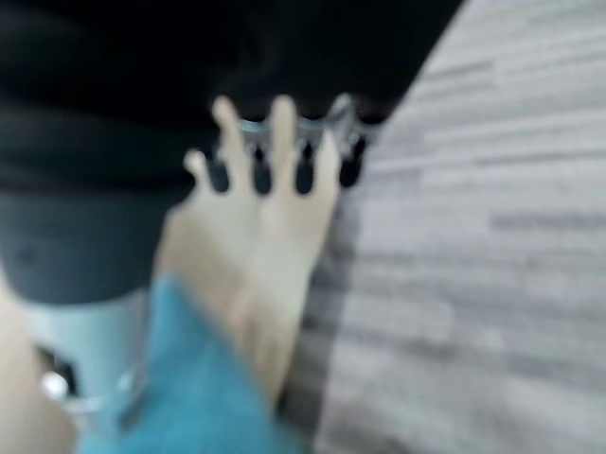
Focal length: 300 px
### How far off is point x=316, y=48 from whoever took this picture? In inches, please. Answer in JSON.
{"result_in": 2.5}

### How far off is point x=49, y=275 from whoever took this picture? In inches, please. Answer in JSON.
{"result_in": 3.2}

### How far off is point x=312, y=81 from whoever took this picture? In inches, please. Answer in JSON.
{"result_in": 2.8}

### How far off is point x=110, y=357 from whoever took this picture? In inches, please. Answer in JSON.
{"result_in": 4.3}

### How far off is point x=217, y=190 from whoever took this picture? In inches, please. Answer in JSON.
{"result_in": 6.2}

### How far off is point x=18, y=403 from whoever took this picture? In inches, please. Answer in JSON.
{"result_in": 8.7}

